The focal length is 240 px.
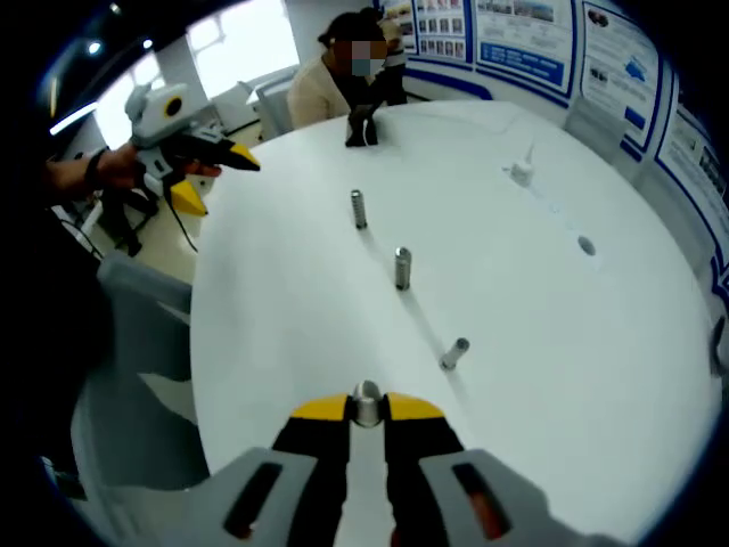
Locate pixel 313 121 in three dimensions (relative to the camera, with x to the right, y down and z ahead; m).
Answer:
(-0.190, -0.562, 0.681)

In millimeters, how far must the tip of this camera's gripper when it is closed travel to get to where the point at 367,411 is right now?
19

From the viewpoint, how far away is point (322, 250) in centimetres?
30.3

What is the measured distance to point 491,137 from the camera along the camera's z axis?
1.494 ft

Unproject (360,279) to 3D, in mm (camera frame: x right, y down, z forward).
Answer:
(-9, -3, 271)

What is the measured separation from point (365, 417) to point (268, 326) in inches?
7.29

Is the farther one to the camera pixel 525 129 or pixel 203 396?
pixel 525 129

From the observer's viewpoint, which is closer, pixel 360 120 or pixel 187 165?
pixel 187 165

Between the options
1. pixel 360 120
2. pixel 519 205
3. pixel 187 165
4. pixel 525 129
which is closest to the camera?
pixel 187 165

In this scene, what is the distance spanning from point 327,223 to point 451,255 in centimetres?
17.5

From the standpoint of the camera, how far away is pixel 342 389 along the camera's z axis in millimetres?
207

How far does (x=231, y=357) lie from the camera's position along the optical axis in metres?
0.23

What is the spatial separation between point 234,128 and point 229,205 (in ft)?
14.14

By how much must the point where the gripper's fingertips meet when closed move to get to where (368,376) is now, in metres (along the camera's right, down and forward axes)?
(-0.004, 0.026, 0.086)

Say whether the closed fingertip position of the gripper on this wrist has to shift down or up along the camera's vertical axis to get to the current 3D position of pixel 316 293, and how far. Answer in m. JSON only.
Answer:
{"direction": "up", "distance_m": 0.049}

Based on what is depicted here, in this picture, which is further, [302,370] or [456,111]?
[456,111]

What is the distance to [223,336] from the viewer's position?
249mm

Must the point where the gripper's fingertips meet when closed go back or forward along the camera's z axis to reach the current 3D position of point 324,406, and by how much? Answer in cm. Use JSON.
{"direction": "back", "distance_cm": 3.8}

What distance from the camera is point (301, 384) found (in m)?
0.21

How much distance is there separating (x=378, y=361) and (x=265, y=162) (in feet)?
1.71

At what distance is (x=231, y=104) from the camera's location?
273.9 centimetres

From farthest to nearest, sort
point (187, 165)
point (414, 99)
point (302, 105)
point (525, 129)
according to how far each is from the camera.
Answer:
point (414, 99) > point (302, 105) > point (525, 129) > point (187, 165)

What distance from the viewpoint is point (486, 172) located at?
36.7 cm

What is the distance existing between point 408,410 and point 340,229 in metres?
0.27

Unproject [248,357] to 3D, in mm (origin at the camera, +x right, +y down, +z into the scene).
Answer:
(-132, 83, 233)

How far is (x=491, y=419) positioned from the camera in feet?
0.56

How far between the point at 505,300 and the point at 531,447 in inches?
6.42
